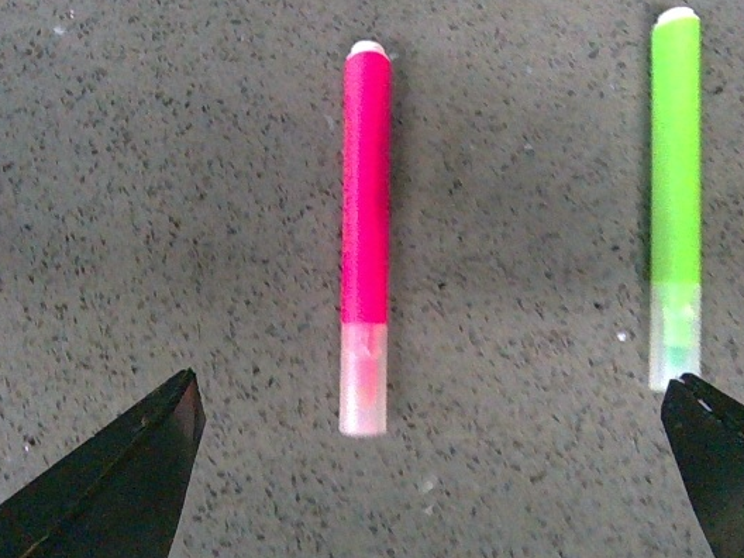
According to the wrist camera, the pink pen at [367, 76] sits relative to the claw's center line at 0.031 m up.
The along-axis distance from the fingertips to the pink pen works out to 0.114 m.
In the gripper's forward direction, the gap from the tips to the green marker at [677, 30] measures 0.123 m.
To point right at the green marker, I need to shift 0.091 m right and 0.044 m up.
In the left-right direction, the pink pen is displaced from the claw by 0.012 m left.
